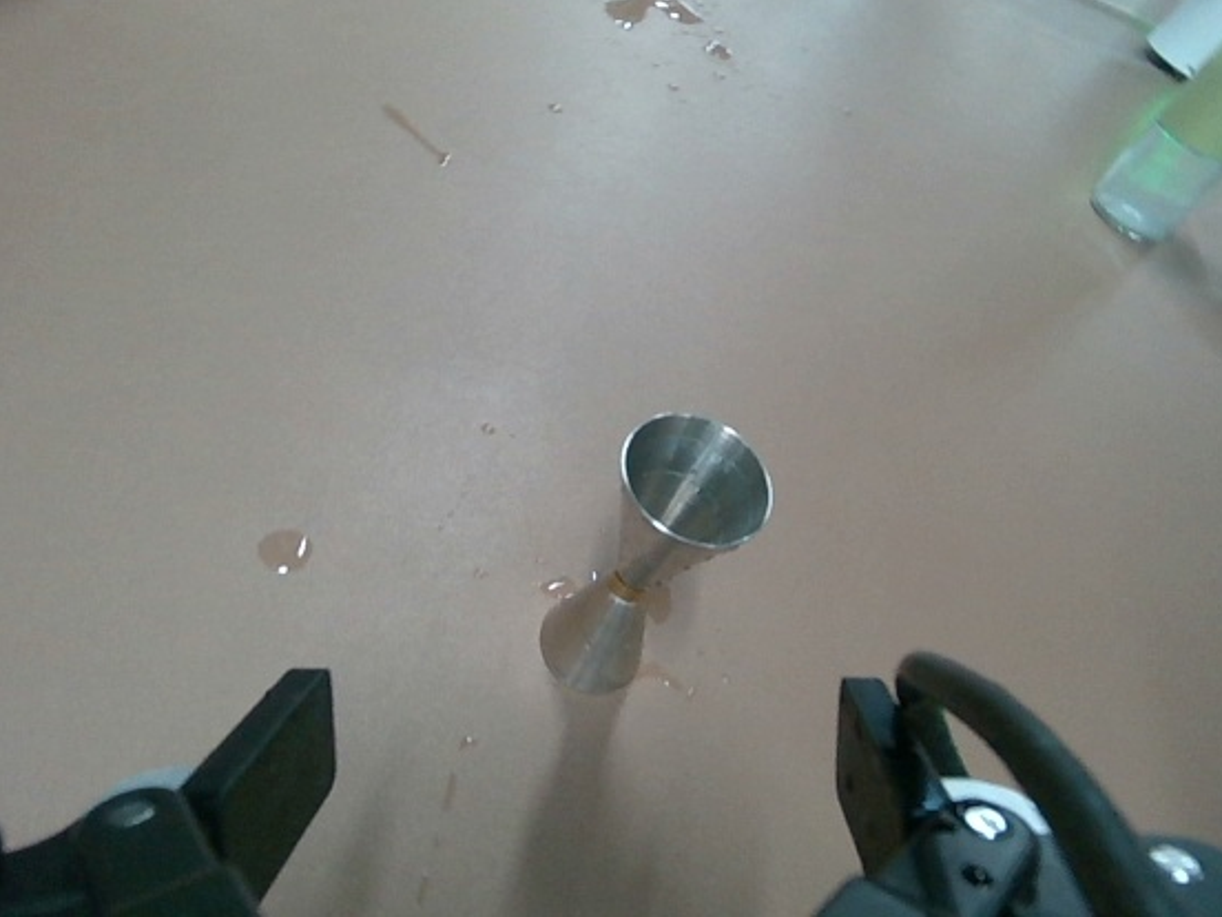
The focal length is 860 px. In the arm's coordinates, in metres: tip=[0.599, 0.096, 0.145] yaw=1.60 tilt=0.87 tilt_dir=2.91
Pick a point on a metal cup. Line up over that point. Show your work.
Metal cup: at (694, 479)
Going straight down, the gripper lands at: (475, 901)
Offset right in the image: about 0.045 m
Offset up in the image: about 0.105 m
Image right, in the arm's axes = (cos(yaw), sin(yaw)) = (cos(1.60), sin(1.60)) = (-0.029, 1.000)
Image up, in the arm's axes = (-sin(yaw), cos(yaw)) = (-1.000, -0.029)
Move = offset right * image right + offset up * image up = 0.045 * (-0.029, 1.000) + 0.105 * (-1.000, -0.029) = (-0.106, 0.042) m
Target = tip + move = (0.599, 0.096) + (-0.106, 0.042) = (0.493, 0.138) m
Length of the move = sqrt((-0.106)^2 + 0.042^2) = 0.114 m
Already lined up (within 0.02 m)? 0.114 >= 0.02, so no
